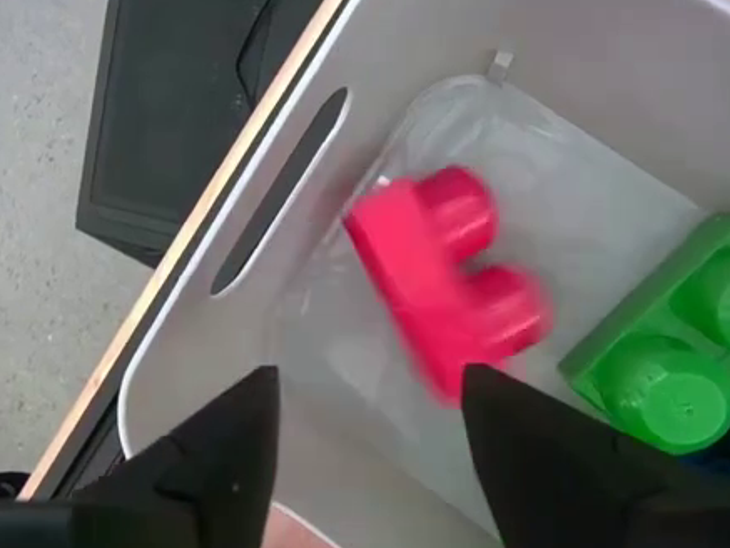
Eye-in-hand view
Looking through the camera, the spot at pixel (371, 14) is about 10 cm away.
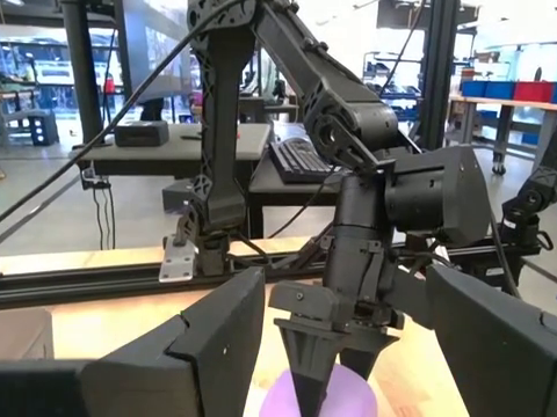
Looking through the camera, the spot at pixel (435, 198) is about 27 cm away.
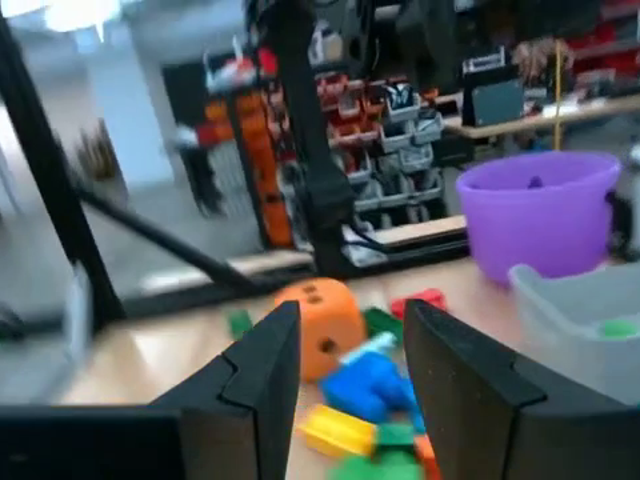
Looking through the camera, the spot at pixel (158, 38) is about 453 cm away.
